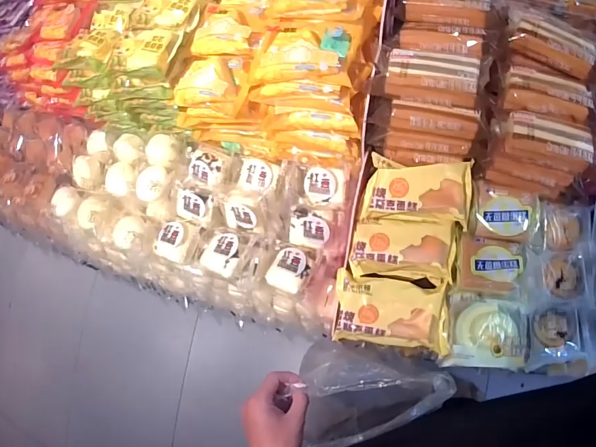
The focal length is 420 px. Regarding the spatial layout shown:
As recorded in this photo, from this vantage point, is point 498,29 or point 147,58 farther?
point 147,58

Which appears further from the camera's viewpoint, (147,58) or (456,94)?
(147,58)

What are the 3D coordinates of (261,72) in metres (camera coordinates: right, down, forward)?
(-0.051, -0.187, 0.502)

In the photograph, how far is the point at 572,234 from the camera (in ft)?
1.606

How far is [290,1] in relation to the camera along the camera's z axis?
1.634ft

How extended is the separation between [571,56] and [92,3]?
0.762 metres

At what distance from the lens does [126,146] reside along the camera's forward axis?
71.6 centimetres

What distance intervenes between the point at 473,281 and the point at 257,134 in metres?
0.367

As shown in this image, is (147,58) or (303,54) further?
(147,58)

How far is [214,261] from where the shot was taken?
0.600 metres

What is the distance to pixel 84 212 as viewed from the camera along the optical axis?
0.657m

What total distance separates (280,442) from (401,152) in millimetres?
409

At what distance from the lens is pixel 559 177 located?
46.4 centimetres

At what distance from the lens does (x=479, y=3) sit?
1.471 feet

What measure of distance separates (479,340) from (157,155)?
0.562 meters

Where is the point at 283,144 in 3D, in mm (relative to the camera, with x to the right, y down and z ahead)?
(-23, -117, 620)

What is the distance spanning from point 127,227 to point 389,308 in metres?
0.418

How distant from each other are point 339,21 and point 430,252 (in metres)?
0.316

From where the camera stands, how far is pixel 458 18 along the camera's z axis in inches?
18.55

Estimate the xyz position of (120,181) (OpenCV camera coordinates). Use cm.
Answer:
(-31.5, -6.6, 69.2)

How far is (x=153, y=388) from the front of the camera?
66.09 inches
